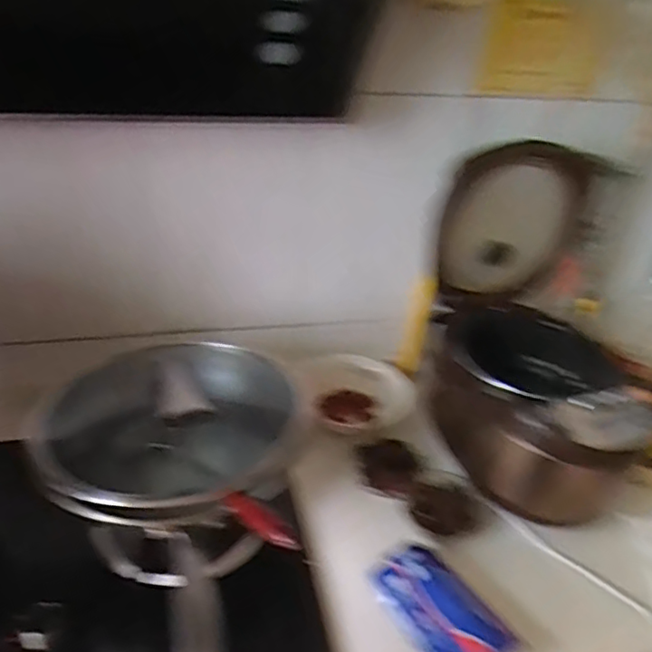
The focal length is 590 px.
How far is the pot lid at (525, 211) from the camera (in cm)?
90.0
